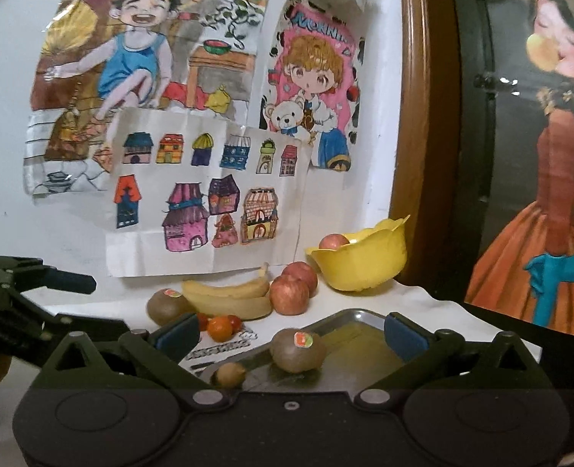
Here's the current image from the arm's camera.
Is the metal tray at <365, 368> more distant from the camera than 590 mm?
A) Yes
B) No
B) No
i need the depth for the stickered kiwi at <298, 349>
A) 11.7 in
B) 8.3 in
A) 11.7 in
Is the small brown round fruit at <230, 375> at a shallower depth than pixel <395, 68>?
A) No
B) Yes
B) Yes
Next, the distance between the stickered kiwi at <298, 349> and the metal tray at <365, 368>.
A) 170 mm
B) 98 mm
B) 98 mm
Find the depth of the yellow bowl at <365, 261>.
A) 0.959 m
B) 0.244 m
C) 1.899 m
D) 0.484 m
D) 0.484 m
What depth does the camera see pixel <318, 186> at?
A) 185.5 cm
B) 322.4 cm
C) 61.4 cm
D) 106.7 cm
C) 61.4 cm
